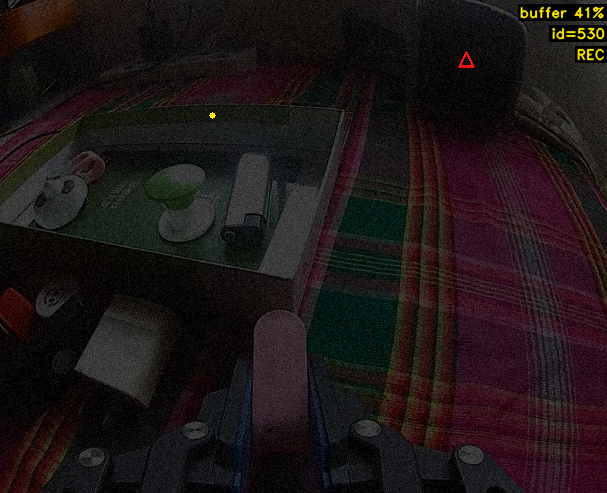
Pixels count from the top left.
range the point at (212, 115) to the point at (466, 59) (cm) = 23.3
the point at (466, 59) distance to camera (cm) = 25.5
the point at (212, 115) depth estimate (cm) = 23.7
